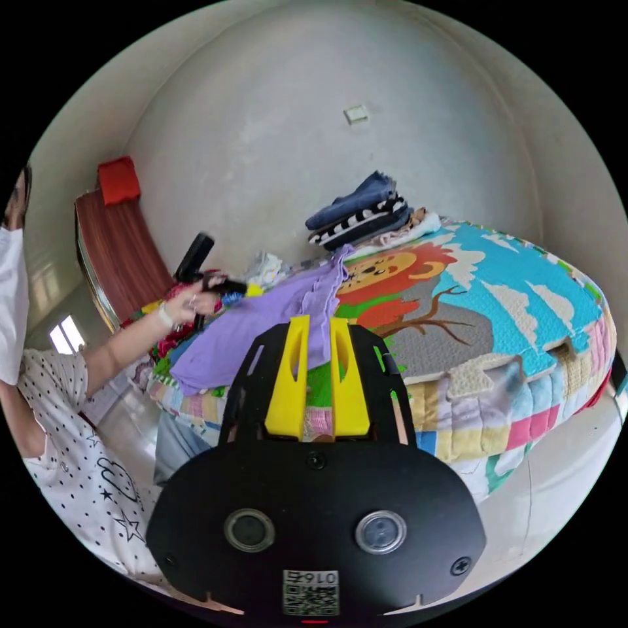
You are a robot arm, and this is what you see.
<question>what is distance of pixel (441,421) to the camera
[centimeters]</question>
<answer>Approximately 17.7cm</answer>
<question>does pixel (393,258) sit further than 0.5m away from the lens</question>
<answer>Yes</answer>
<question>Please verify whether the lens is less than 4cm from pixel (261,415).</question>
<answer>No</answer>
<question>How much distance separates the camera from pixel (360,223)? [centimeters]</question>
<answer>Approximately 79.4cm</answer>
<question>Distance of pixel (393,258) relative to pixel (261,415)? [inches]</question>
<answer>Approximately 28.2in</answer>
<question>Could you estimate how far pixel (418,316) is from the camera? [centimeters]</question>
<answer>Approximately 30.7cm</answer>
